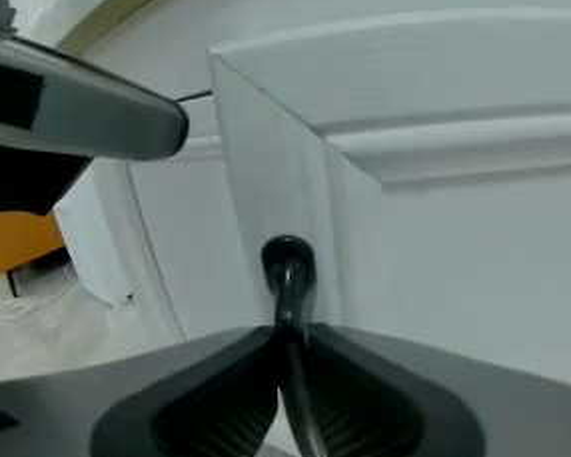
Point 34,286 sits 1.325 metres from the camera.
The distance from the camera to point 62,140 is 0.087 metres.
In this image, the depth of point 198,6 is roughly 0.176 metres.
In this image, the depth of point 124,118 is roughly 0.095 metres.
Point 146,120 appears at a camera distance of 0.101 metres.
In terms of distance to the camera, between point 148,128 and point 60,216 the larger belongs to point 60,216.
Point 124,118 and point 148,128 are 0.010 metres apart.
